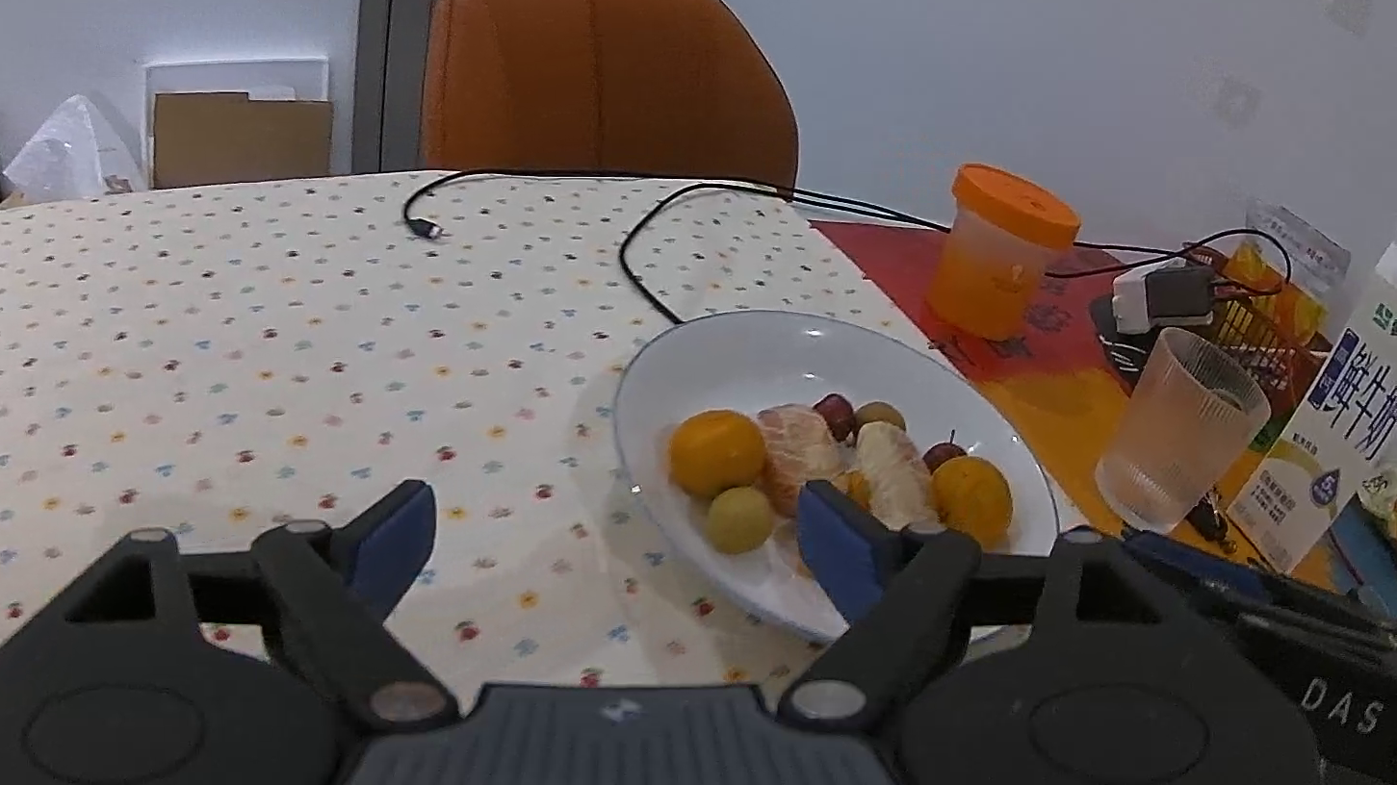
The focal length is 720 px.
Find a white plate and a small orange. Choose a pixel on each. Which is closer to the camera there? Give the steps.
White plate: pixel (752, 359), depth ≈ 35.8 cm
Small orange: pixel (714, 450), depth ≈ 28.4 cm
Depths: 28.4 < 35.8
Answer: small orange
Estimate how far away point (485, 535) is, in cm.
26.8
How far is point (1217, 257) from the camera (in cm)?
57.2
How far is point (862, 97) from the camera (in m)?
1.235
